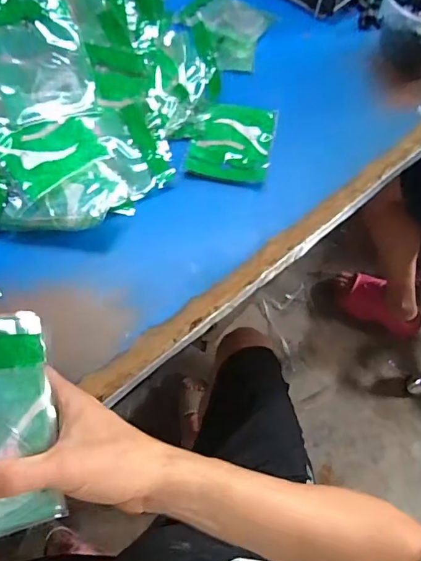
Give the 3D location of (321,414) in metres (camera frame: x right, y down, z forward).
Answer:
(0.301, 0.366, 1.165)

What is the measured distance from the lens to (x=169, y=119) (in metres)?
0.567

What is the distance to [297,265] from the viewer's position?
136.3 cm

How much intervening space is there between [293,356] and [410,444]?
0.370 metres

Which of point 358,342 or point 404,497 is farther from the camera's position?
point 358,342

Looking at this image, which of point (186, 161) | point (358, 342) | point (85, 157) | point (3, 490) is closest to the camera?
point (3, 490)

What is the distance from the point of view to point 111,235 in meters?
0.522

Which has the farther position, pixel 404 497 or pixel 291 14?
pixel 404 497

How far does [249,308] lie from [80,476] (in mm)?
998

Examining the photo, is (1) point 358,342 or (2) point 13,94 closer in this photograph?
(2) point 13,94

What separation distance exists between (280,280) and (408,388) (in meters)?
0.457

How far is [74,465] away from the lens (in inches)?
10.83

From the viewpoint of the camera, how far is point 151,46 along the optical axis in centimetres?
56.4

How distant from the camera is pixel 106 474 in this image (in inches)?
11.14

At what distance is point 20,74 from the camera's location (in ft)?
1.681

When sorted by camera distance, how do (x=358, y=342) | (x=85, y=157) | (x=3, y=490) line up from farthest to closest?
(x=358, y=342) → (x=85, y=157) → (x=3, y=490)

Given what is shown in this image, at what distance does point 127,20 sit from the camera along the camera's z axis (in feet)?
1.818

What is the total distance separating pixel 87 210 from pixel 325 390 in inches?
36.32

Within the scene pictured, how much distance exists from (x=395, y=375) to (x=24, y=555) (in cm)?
99.7

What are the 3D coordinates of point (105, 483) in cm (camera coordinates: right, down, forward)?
(-7.0, 13.6, 28.3)

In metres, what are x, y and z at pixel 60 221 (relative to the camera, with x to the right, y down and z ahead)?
(-0.159, -0.061, 0.477)

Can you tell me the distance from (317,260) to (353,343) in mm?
289

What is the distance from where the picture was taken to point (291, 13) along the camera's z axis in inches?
28.69
